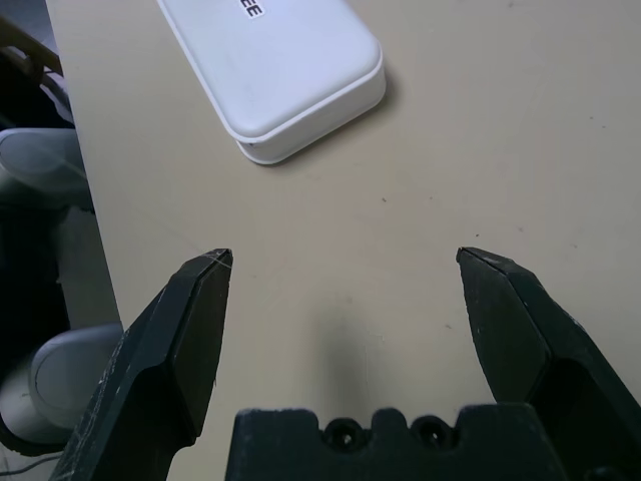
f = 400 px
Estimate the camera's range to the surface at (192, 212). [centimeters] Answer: About 20.6 cm from the camera.
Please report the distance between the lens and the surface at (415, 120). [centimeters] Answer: That's 20.0 cm.
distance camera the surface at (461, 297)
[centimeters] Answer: It's 16.8 cm away.
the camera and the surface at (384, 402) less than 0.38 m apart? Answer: yes
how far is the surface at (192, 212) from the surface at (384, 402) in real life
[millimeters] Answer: Around 130 mm, point to point.
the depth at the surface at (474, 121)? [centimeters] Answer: I'd estimate 19.3 cm.
